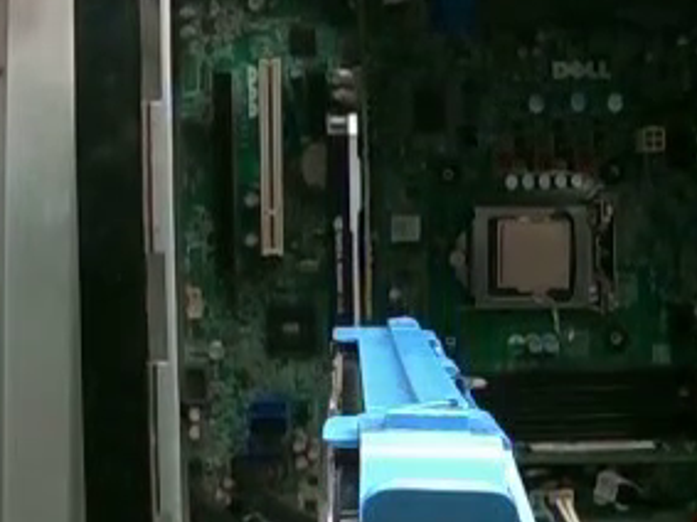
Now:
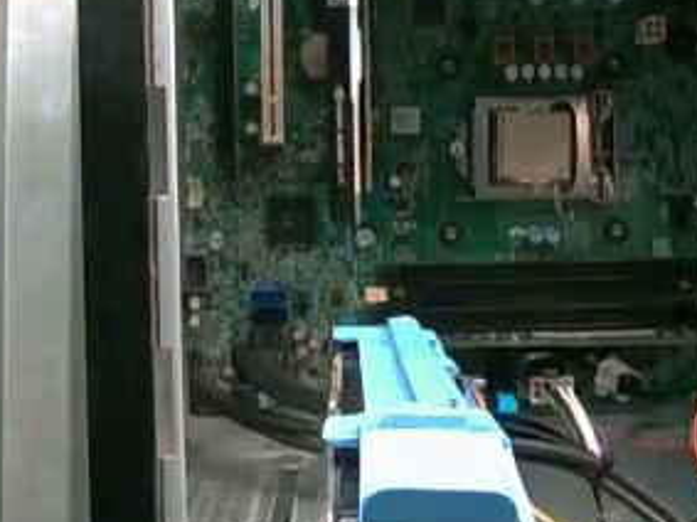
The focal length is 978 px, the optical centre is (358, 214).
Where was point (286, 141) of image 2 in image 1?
[286, 252]
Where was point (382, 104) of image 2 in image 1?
[381, 215]
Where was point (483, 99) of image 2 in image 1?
[483, 209]
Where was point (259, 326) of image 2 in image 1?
[259, 436]
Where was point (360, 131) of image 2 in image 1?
[360, 255]
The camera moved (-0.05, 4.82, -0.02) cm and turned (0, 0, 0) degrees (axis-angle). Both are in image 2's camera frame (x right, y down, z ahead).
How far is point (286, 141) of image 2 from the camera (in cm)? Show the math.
Match in image 1: (286, 252)
Lens distortion: small
With the camera's turn undone = (286, 252) rotated by (0, 0, 0) degrees = (286, 252)
Disparity in y = 252 - 141 = 111 px
Pixels from centre = 252 - 214 = 38 px
Depth = (focal length * move down - pixels from centre * move ahead) / disparity = (978 * 4.82 - 38 * (-0.02)) / 111 = (4713.96 - (-0.76)) / 111 = 4714.72 / 111 = 42.5 cm
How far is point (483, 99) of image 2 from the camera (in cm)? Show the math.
Match in image 1: (483, 209)
Lens distortion: small
With the camera's turn undone = (483, 209) rotated by (0, 0, 0) degrees = (483, 209)
Disparity in y = 209 - 99 = 110 px
Pixels from centre = 209 - 214 = -5 px
Depth = (focal length * move down - pixels from centre * move ahead) / disparity = (978 * 4.82 - (-5) * (-0.02)) / 110 = (4713.96 - 0.1) / 110 = 4713.86 / 110 = 42.9 cm
